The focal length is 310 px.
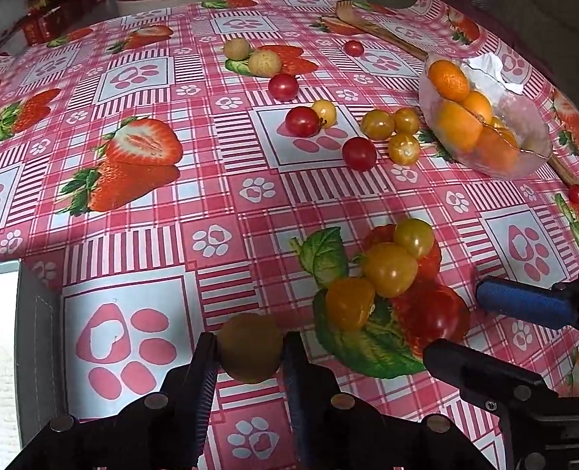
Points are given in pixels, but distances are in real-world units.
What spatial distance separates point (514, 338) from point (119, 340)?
0.205 metres

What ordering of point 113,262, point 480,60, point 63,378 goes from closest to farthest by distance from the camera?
1. point 63,378
2. point 113,262
3. point 480,60

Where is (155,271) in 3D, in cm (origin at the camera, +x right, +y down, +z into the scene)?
(-6.3, 1.7, 13.9)

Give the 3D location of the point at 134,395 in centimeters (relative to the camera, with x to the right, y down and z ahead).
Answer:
(-6.2, 6.5, 10.6)

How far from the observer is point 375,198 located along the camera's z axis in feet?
0.591

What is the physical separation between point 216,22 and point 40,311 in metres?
0.390

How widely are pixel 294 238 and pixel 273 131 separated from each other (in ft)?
0.281

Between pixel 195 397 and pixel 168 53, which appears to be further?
pixel 168 53

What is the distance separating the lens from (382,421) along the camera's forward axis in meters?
0.068

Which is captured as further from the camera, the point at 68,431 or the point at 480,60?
the point at 480,60

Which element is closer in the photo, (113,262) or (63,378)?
(63,378)

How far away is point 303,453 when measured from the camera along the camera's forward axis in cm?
6.6

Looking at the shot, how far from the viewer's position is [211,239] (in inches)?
5.98

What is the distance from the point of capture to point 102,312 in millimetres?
123

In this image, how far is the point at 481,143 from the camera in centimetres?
17.5

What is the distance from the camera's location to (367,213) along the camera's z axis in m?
0.173

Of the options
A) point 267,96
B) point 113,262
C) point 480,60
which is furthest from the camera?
point 480,60

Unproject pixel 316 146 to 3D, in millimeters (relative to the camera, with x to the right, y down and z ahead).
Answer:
(18, -58, 200)

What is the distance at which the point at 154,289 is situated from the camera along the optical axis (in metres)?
0.134

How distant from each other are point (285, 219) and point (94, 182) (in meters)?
0.120

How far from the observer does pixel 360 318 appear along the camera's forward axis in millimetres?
123

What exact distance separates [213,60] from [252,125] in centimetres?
11.9

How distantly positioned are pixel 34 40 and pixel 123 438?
125.92 inches
